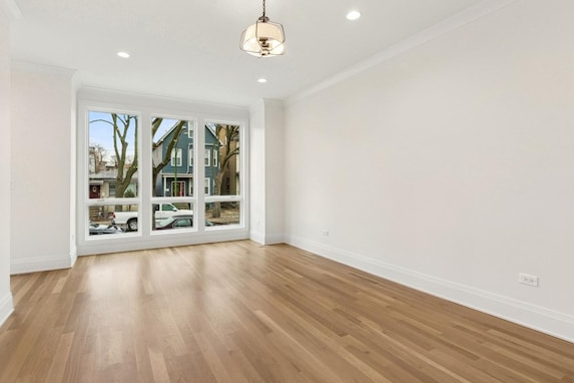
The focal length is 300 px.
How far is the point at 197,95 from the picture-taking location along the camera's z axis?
556cm

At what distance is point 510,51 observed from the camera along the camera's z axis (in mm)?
2703

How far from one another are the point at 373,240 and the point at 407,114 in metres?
1.67

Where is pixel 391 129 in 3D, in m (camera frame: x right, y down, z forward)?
(1.33, -0.79, 3.84)

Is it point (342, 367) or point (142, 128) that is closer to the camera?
point (342, 367)

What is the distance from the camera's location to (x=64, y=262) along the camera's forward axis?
4.27m

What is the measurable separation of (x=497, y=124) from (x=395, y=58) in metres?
1.54

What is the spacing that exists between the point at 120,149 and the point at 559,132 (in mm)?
6073

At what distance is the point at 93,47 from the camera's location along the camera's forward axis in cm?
358

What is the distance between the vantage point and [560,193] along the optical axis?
95.7 inches

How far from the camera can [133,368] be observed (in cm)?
197

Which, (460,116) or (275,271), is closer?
(460,116)

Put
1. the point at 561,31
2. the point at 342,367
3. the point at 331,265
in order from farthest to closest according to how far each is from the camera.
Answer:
the point at 331,265 > the point at 561,31 > the point at 342,367

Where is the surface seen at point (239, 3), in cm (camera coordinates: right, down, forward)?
(-44, -175, 277)

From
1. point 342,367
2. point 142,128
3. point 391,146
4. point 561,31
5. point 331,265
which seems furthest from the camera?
point 142,128

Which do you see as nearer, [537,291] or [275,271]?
[537,291]

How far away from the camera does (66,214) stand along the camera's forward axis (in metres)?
4.29

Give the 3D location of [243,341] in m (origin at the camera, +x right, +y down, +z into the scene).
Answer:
(-0.34, 1.17, 2.33)

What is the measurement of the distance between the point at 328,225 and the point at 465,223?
221 cm

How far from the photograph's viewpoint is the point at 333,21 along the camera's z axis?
3.10m

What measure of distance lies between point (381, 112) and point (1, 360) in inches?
172

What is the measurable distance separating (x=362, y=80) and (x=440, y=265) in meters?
2.63

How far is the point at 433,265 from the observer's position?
132 inches
